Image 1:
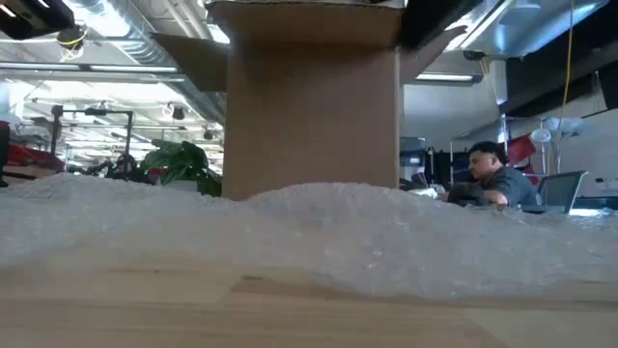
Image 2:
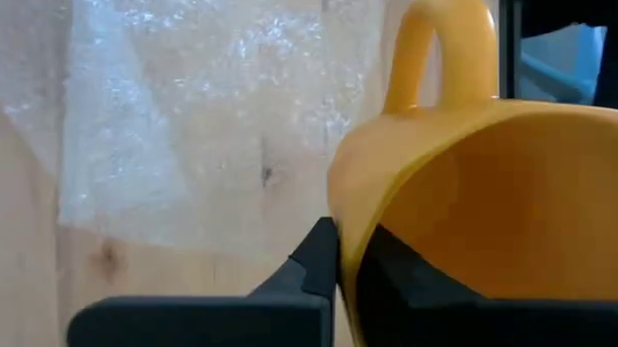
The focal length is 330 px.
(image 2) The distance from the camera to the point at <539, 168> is 11 cm.
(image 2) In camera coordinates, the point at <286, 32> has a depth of 23 cm.
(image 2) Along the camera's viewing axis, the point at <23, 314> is 20 cm out.
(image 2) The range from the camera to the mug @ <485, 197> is 13 cm.
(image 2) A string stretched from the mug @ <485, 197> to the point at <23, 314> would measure 27 cm.
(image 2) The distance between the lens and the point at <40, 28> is 20 cm.
